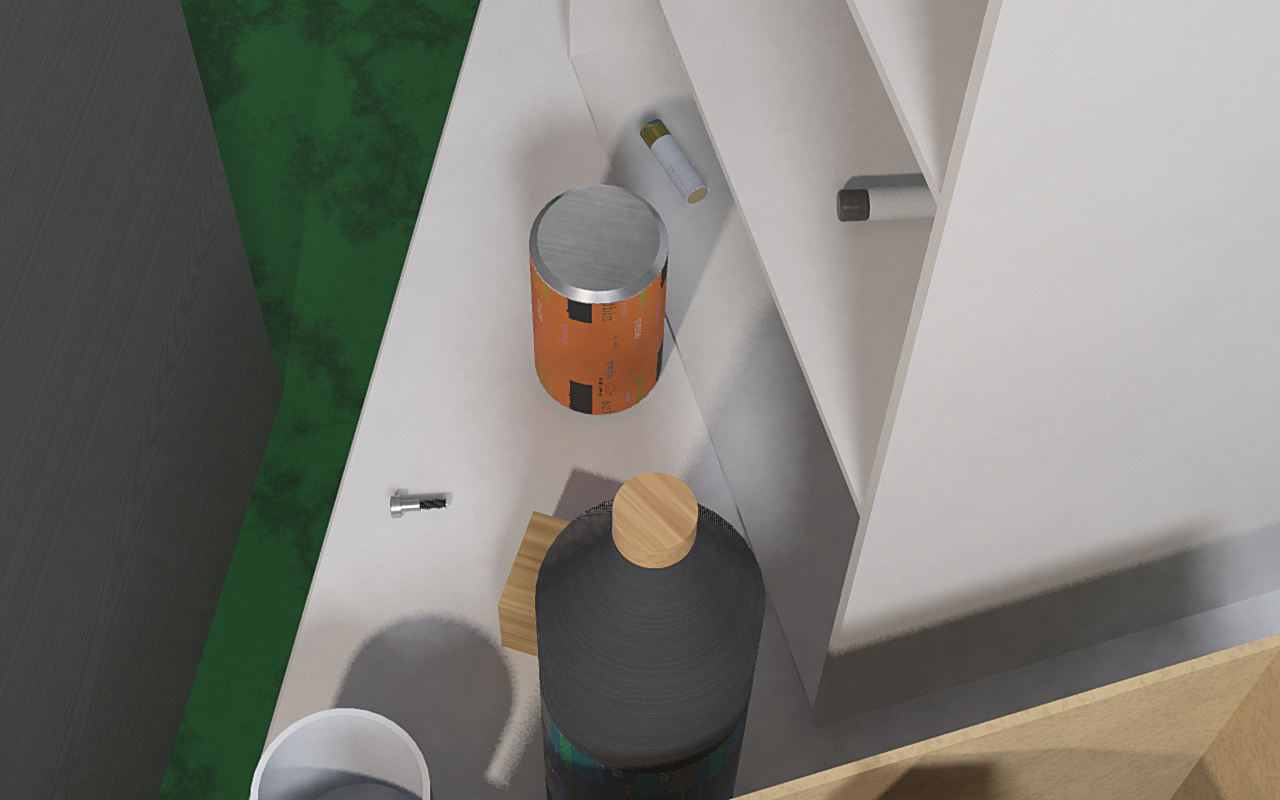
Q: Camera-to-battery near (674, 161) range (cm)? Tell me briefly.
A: 120.6 centimetres.
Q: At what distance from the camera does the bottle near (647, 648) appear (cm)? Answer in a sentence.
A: It's about 82.3 centimetres away.
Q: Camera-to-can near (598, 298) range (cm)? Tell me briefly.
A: Roughly 105.1 centimetres from the viewpoint.
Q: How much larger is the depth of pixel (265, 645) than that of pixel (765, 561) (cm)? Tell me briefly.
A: About 94.8 centimetres.
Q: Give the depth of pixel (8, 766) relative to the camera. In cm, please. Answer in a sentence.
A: Its depth is about 157.4 centimetres.
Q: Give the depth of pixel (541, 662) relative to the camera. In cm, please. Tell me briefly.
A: Depth: 88.4 centimetres.
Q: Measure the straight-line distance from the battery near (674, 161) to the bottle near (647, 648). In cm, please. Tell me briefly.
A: About 44.1 centimetres, straight-line.
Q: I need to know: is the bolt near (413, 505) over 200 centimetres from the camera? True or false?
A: false
